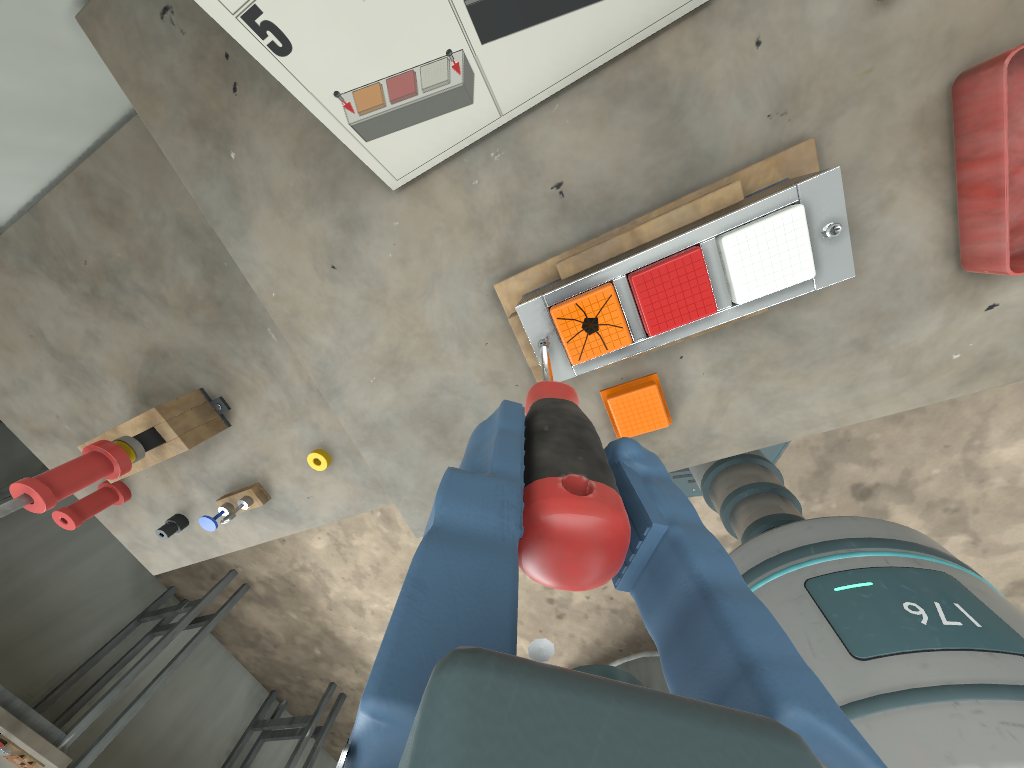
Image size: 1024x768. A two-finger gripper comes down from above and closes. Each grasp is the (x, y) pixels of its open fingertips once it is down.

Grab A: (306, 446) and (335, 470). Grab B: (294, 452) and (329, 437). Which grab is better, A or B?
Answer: A

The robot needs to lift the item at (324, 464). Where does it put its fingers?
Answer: [[308, 446], [334, 470]]

